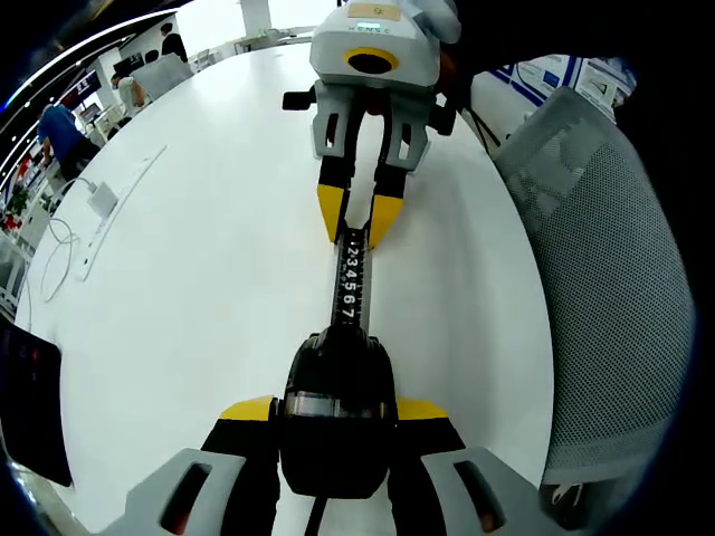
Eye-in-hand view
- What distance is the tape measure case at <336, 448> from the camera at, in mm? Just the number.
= 68
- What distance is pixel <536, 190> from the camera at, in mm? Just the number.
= 216
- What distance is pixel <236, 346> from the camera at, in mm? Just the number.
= 164
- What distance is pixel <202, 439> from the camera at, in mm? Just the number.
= 130
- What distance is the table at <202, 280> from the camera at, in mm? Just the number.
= 187
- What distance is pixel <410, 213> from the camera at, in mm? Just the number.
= 218
